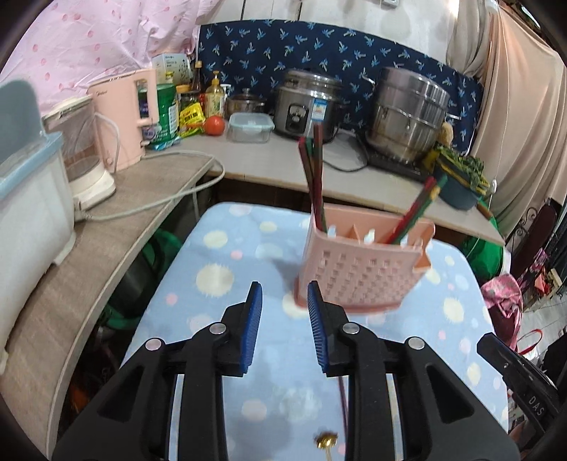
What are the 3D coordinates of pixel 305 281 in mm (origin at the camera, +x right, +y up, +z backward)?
(28, -66, -279)

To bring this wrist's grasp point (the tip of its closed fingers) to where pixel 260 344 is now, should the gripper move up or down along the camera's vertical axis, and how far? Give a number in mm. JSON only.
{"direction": "down", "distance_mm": 117}

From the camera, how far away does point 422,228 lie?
27.7 centimetres

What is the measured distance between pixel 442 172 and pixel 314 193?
25.20 inches

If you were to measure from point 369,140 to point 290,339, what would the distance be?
0.71 meters

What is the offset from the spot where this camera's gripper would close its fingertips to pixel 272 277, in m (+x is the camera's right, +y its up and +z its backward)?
(-0.019, -0.042, -0.217)

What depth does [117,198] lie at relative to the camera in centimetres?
34.0

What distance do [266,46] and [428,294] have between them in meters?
1.09

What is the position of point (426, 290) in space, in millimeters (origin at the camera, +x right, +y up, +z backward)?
(279, -119, -349)

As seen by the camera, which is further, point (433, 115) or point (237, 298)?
point (433, 115)

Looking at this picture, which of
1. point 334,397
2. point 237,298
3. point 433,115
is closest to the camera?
point 334,397

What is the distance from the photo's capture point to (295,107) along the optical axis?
65.2 cm

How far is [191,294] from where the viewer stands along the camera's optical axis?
301mm

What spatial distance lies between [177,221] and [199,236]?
0.856 ft

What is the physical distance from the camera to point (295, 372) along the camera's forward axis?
23.5 centimetres

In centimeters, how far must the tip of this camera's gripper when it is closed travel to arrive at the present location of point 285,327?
18.4

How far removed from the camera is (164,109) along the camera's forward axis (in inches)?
19.63

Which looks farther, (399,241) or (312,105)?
(312,105)

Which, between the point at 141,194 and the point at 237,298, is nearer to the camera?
the point at 237,298

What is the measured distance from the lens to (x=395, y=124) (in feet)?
1.86

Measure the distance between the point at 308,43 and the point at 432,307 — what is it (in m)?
1.04

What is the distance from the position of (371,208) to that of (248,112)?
64.1 centimetres

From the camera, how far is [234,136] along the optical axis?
0.66 metres

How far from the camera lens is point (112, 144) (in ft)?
1.21

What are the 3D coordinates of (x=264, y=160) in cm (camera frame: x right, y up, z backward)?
(-5.5, 19.6, -58.9)

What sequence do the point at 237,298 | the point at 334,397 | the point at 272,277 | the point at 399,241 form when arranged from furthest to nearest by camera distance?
the point at 272,277 → the point at 237,298 → the point at 399,241 → the point at 334,397

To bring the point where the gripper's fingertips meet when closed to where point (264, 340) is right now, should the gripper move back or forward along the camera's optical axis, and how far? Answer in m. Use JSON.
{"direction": "forward", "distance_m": 0.134}
